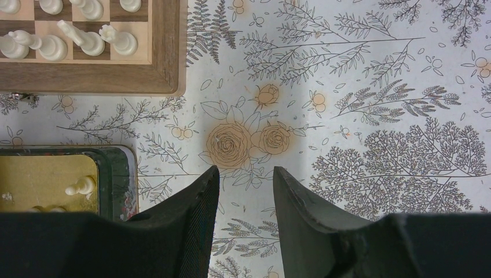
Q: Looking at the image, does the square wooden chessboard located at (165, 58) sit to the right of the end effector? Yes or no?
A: No.
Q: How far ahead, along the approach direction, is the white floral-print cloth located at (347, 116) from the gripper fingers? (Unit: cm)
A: About 7.7cm.
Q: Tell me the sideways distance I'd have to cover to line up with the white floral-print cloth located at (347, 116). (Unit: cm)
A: Right 8.8cm.
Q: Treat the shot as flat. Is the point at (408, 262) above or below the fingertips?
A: Below.
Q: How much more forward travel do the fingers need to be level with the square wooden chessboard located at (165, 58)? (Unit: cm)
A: About 9.6cm.
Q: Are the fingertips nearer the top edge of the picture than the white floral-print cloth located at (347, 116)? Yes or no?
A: No.
